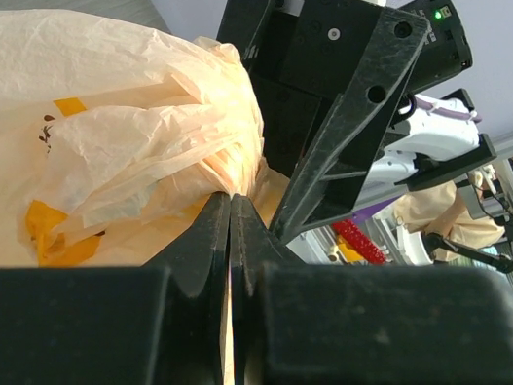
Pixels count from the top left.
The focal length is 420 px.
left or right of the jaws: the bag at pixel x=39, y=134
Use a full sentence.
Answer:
For alignment with the bag, the direction of travel is left.
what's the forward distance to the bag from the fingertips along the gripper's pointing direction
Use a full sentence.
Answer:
For the fingertips to be even with the bag, the arm must advance 17 mm.
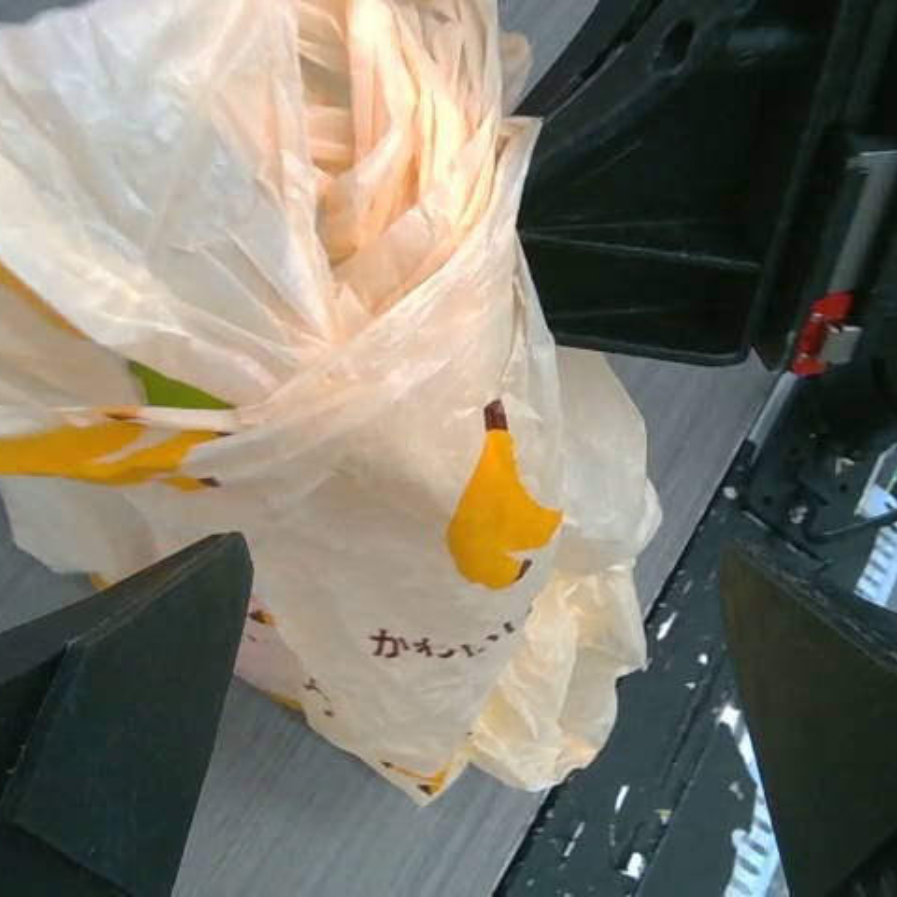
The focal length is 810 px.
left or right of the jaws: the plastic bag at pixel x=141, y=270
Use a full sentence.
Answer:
For alignment with the plastic bag, the direction of travel is left.
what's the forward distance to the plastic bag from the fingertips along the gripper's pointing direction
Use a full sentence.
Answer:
For the fingertips to be even with the plastic bag, the arm must advance 28 mm.
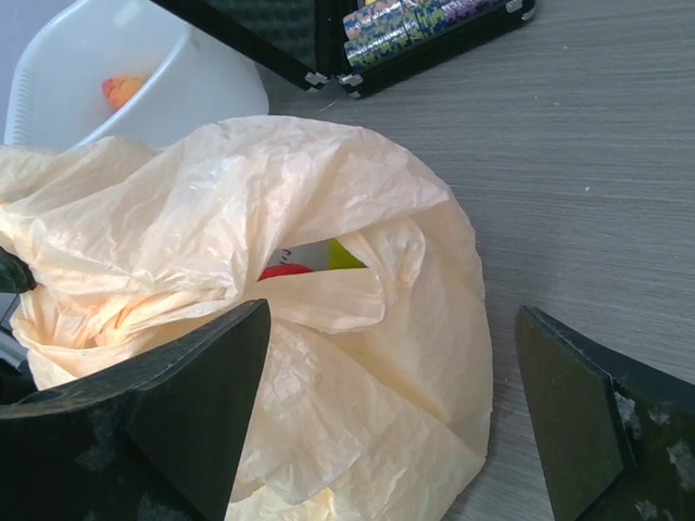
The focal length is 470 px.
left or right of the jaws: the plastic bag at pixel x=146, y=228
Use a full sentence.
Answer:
For alignment with the plastic bag, the direction of travel is left.
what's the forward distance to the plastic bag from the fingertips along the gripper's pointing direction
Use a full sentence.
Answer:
For the fingertips to be even with the plastic bag, the arm must advance 35 mm.
